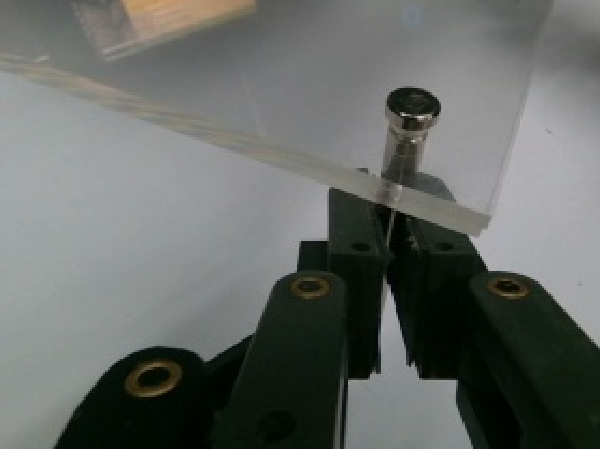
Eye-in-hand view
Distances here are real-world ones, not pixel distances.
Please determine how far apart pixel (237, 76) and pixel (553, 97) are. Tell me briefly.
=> Around 17.4cm.
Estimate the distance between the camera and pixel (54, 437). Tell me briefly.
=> Somewhere near 12.0cm.
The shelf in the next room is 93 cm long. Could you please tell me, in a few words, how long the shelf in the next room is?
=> 93 cm
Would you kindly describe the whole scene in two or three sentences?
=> Black gripper fingers with brass-coloured rings at their joints reach up from the bottom of the photo. A clear sheet with a thick edge spans the upper part, and a shiny metal post with a round top stands near its corner. The background is a plain pale grey surface, with a blurry yellow-orange item at the upper left.
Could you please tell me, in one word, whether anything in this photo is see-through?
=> Yes
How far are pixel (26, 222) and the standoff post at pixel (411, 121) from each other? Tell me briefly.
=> I get 12.3cm.
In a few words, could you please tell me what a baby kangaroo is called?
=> A joey
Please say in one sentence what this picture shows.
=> It shows a black gripper near the corner of a clear sheet, with a shiny round-topped metal post beside its fingertips.
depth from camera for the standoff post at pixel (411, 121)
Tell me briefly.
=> Estimated at 7.4cm.
